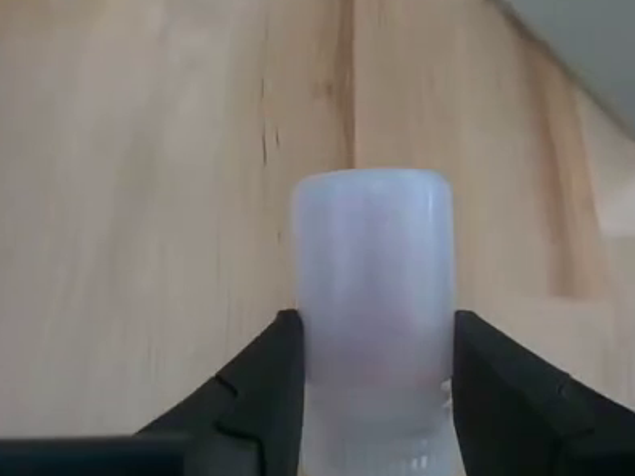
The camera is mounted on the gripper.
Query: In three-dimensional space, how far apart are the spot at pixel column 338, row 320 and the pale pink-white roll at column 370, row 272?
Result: 11 millimeters.
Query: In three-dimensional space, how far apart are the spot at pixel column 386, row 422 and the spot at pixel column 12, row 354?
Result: 103 millimeters.
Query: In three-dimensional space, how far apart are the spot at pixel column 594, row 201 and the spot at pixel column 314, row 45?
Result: 119 millimeters.
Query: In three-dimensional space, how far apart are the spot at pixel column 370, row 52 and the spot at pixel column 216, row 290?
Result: 110 millimeters.
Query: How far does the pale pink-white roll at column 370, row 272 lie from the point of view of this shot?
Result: 98 millimeters.
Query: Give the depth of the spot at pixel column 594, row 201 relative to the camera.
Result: 191 millimeters.
